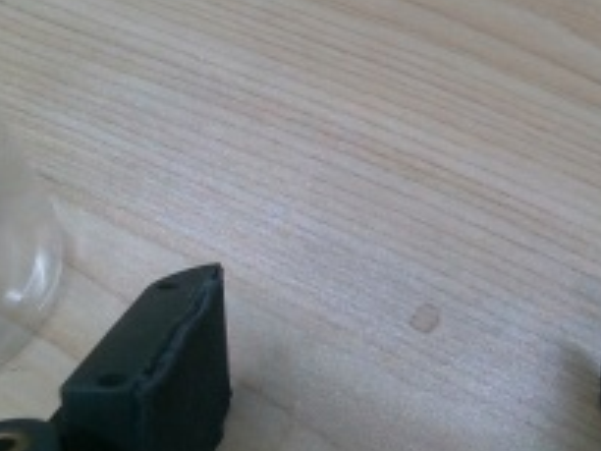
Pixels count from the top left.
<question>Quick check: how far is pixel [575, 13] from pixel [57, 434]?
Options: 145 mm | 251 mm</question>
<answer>145 mm</answer>
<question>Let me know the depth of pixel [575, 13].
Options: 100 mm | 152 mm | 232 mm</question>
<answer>152 mm</answer>
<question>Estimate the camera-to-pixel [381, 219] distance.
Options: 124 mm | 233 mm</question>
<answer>124 mm</answer>
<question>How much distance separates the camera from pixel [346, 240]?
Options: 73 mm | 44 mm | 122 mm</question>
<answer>122 mm</answer>
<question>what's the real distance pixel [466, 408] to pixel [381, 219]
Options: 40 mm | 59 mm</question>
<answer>40 mm</answer>
